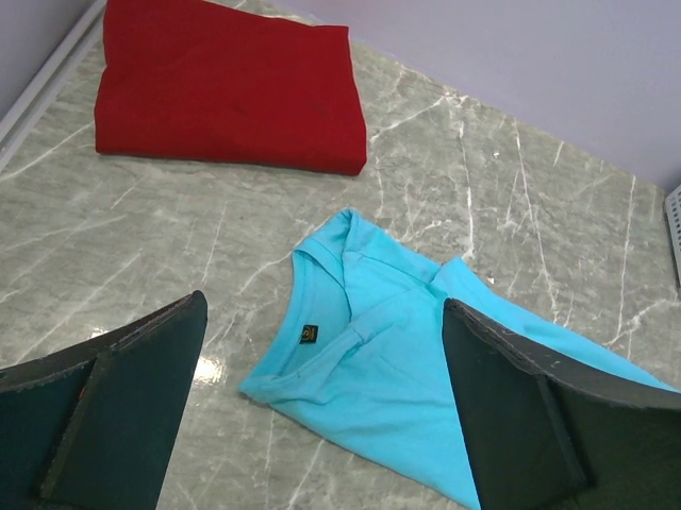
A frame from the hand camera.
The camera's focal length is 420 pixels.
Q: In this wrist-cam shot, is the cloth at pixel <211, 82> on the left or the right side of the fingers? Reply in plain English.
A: To center on the cloth at pixel <211, 82>, the arm must translate left.
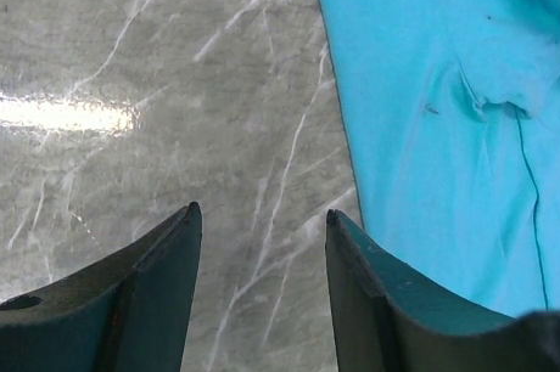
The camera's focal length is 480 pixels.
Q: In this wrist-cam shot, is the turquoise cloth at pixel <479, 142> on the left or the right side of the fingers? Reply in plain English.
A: To center on the turquoise cloth at pixel <479, 142>, the arm must translate right.
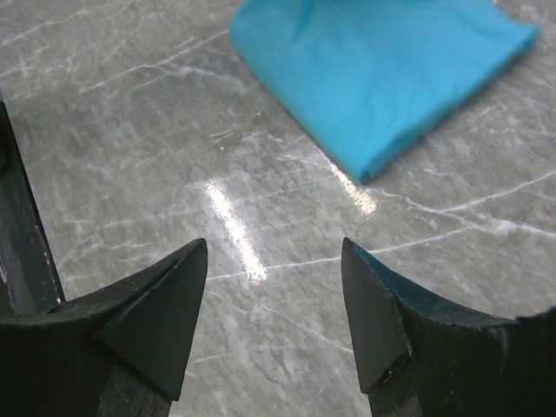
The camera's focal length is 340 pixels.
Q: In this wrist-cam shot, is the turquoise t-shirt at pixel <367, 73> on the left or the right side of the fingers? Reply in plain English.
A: To center on the turquoise t-shirt at pixel <367, 73>, the arm must translate right.
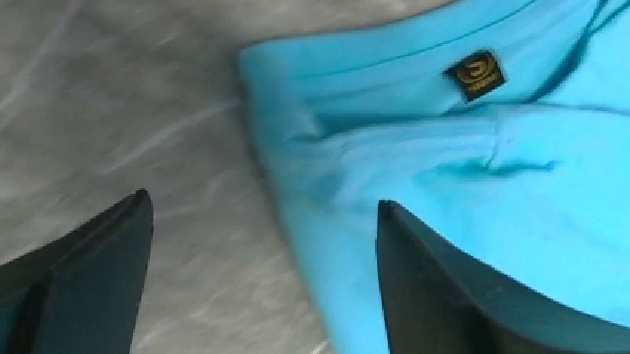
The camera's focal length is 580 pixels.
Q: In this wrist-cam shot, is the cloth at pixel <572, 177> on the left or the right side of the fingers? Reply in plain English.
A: To center on the cloth at pixel <572, 177>, the arm must translate right.
